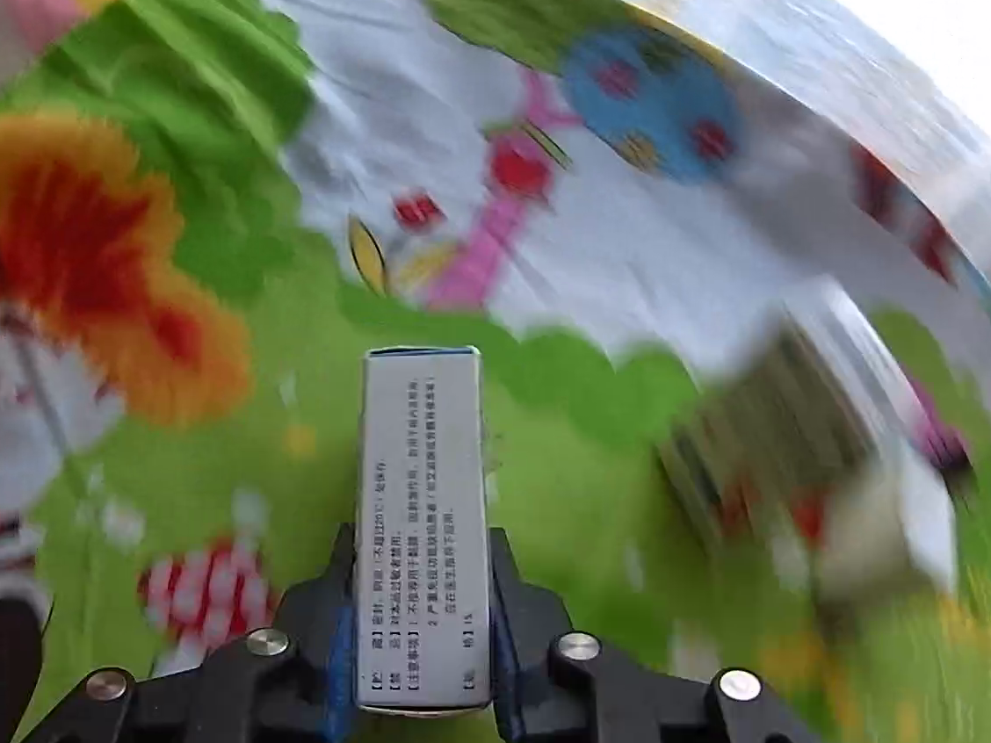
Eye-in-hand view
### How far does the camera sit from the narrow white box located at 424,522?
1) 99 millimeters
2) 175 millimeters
1

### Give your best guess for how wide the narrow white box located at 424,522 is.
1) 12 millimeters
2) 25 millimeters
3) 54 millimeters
2

